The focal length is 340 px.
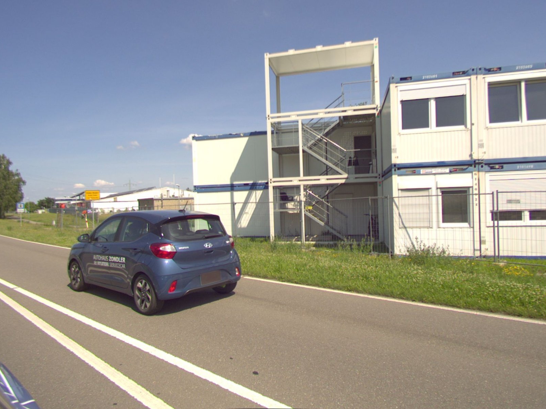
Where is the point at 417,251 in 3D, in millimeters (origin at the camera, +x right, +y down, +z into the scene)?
(3667, 1158, 8681)

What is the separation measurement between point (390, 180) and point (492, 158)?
2.94 meters

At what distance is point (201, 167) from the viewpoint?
18.7 m

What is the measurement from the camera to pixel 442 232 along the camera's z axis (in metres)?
10.4

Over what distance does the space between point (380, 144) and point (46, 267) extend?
1241cm

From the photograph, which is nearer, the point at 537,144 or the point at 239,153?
the point at 537,144

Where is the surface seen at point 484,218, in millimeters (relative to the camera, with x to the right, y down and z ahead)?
(6254, 409, 10138)

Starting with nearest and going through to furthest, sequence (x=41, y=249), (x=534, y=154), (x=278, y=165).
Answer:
(x=534, y=154), (x=41, y=249), (x=278, y=165)

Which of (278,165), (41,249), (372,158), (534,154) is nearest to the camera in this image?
(534,154)

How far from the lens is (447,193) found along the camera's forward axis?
975 cm

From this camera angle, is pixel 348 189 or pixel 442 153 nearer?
pixel 442 153

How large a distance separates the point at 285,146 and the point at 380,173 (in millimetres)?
4241

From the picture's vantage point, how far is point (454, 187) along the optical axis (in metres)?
10.4

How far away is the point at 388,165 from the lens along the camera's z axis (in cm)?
1187

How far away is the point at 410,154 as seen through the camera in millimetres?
10590

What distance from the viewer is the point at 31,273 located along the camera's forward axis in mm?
8157

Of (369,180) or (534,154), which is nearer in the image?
(534,154)

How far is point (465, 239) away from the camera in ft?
33.7

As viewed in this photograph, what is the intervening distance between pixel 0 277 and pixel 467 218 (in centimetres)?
1300

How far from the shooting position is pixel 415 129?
34.6 feet

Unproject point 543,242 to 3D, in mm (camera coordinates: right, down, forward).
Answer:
(7759, 1074, 9851)

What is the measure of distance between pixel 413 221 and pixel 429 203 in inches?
27.6

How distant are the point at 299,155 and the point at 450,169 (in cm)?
635
